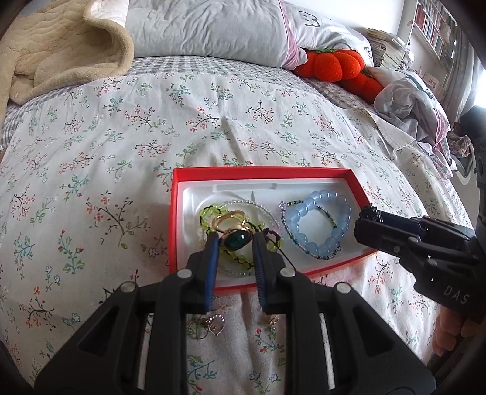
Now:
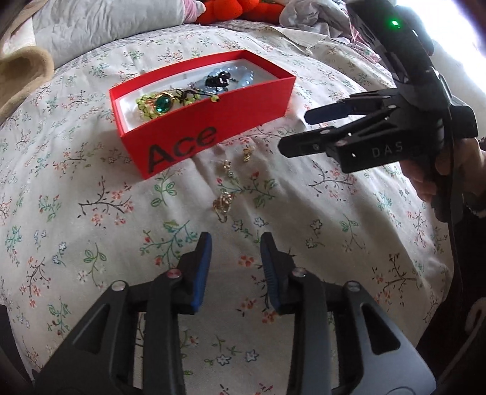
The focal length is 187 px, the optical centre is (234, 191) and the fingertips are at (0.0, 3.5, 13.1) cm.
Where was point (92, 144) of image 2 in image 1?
[136, 214]
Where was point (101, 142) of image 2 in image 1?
[147, 219]
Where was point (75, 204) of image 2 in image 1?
[99, 284]
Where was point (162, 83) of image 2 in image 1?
[243, 186]
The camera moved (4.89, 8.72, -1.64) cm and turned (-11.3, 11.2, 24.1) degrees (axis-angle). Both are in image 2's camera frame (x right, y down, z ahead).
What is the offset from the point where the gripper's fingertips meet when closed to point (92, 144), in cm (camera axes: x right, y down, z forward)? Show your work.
Same point in image 1: (136, 214)
Lens distortion: too large to triangulate
Depth by eye ~ 16.5 cm
Right of the camera ~ -16.4 cm
Down from the camera ~ -5.4 cm
From the fingertips = (right, down, depth) - fingertips = (-16.4, -5.4, 16.5) - (0.0, 3.5, 13.1) = (-16.4, -8.9, 3.4) cm
Between the fingers? no
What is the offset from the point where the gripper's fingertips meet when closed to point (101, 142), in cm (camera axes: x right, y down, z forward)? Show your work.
Same point in image 1: (147, 219)
Lens distortion: too large to triangulate
Depth by eye ~ 16.7 cm
Right of the camera ~ -15.1 cm
Down from the camera ~ -5.6 cm
From the fingertips = (right, down, depth) - fingertips = (-15.1, -5.6, 16.7) - (0.0, 3.5, 13.1) = (-15.1, -9.1, 3.6) cm
Between the fingers? no
